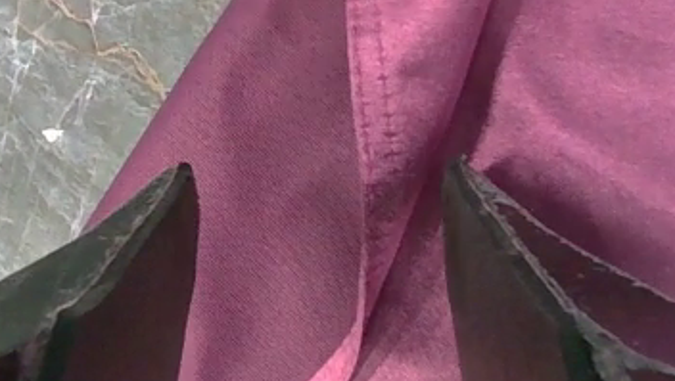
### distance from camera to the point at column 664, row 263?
I'd say 141 mm.

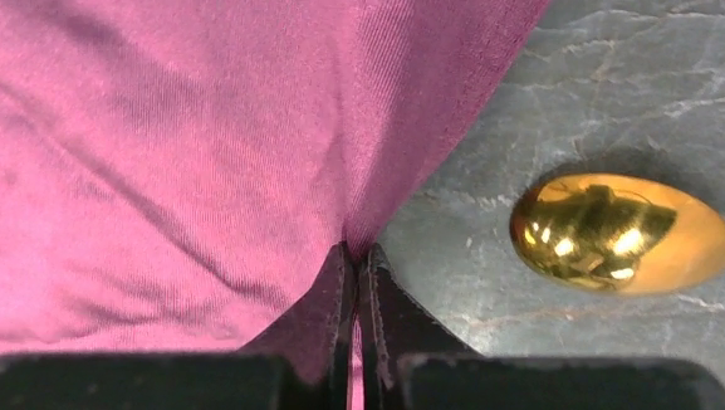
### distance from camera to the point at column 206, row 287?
I'd say 165 mm.

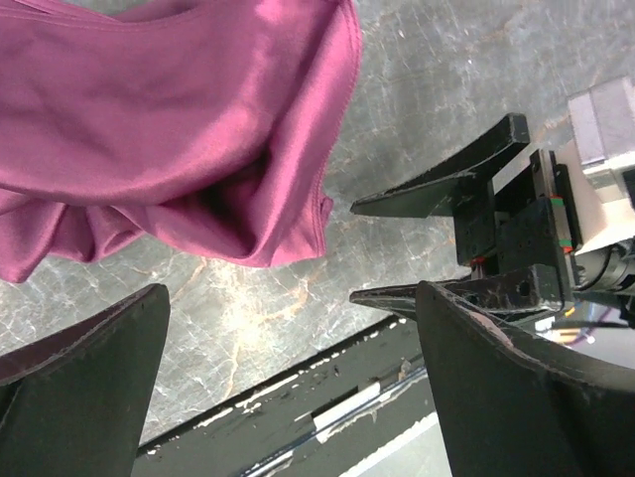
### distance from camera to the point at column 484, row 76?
I'd say 392 mm.

